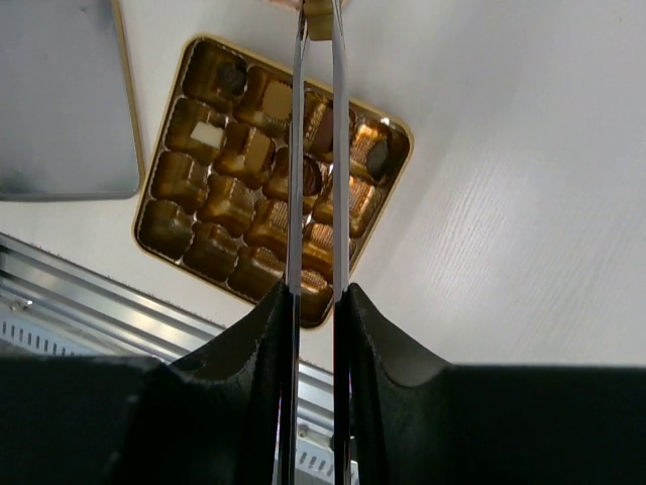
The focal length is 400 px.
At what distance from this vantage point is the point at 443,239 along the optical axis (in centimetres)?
34.2

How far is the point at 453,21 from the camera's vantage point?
29.6cm

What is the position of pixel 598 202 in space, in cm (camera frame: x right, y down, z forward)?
(21.9, -3.2, 31.3)

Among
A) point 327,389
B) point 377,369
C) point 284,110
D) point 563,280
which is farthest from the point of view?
point 327,389

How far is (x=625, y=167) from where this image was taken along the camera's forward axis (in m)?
0.303

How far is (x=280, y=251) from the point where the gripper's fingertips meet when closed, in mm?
186

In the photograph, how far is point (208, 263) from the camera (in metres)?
0.339

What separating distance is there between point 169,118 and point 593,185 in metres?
0.335

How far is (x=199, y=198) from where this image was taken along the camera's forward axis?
335 millimetres

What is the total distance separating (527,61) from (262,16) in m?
0.209

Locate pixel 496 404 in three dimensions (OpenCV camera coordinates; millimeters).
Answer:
(14, 13, 31)

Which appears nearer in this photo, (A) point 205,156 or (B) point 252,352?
(B) point 252,352

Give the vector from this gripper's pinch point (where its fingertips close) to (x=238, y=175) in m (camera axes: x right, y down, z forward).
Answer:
(-0.066, -0.071, 0.167)

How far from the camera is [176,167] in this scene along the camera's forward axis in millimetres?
330

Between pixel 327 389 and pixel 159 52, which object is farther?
pixel 327 389

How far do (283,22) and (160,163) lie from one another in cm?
15.0

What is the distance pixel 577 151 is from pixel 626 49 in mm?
75

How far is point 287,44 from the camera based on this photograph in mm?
321

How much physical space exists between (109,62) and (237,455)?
389mm

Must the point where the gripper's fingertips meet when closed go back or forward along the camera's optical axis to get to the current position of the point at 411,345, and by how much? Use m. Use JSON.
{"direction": "back", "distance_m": 0.062}

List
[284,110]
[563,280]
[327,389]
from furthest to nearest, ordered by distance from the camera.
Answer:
[327,389]
[563,280]
[284,110]

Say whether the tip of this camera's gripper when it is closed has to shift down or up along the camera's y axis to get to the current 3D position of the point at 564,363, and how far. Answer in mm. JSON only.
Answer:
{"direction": "down", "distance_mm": 91}

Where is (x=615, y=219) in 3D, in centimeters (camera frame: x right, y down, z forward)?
(23.4, -1.8, 31.4)

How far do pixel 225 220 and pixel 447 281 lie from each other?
0.657ft

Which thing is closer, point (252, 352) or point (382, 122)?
point (252, 352)

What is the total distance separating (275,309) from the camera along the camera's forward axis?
0.110m

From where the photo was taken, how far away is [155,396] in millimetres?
33
